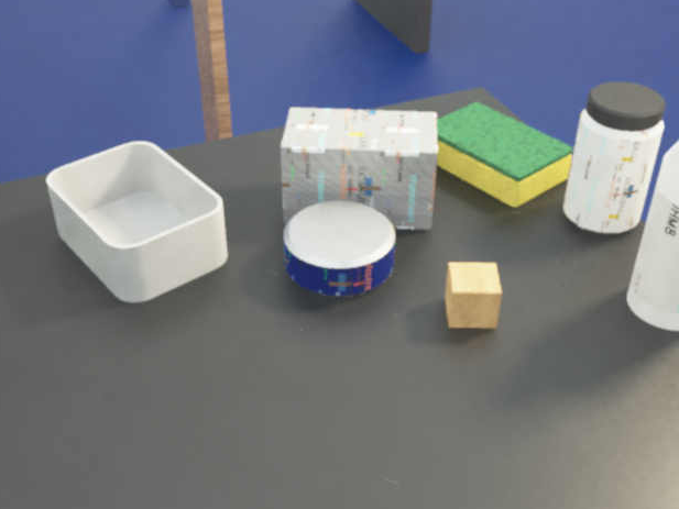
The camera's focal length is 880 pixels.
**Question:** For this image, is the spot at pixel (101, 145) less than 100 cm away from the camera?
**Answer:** no

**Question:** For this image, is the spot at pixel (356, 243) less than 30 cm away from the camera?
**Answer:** no

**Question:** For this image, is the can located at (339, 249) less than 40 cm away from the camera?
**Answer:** no

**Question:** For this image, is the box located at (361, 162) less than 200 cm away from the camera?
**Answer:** yes

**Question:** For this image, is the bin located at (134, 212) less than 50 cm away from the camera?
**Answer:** no

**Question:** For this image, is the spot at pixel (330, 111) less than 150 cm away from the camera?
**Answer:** yes

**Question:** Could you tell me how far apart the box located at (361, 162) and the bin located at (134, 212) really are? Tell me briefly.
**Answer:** The distance from the box located at (361, 162) to the bin located at (134, 212) is 20.1 cm.

